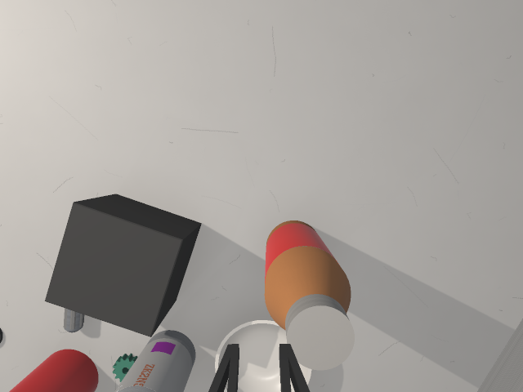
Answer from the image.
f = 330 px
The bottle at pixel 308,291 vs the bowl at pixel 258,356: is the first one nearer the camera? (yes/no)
yes
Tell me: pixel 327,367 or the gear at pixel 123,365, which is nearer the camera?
pixel 327,367
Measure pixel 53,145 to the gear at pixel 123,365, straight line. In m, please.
0.215 m
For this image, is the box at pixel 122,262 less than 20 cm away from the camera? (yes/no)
no
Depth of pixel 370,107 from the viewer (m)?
0.291 m
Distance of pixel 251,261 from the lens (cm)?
30.6 cm
